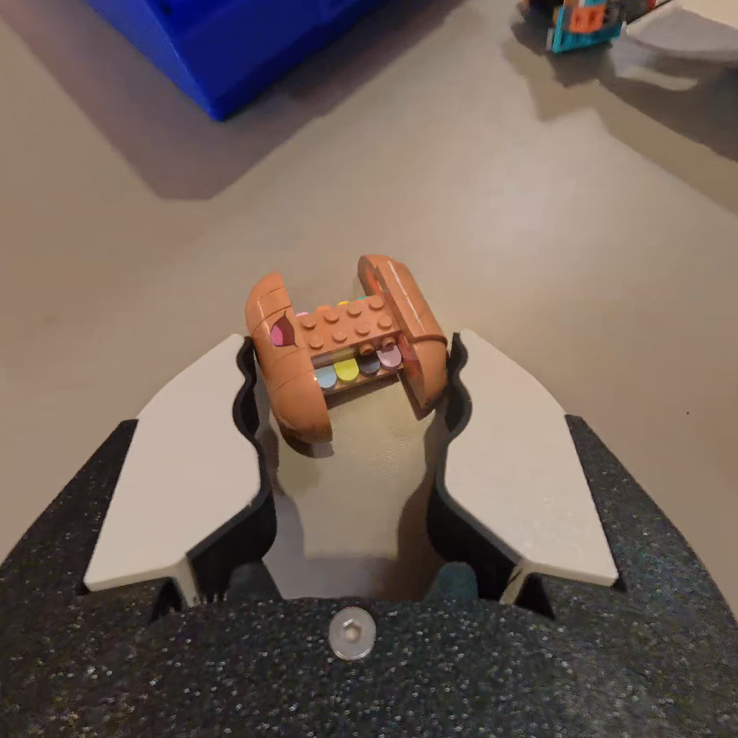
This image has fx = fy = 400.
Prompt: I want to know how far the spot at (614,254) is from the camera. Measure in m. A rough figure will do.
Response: 0.16

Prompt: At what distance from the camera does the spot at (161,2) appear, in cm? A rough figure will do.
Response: 12

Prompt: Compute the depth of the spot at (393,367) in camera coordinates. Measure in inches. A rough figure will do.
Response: 5

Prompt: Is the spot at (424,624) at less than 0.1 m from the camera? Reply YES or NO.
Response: YES.

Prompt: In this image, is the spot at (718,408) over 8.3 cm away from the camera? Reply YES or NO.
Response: YES.

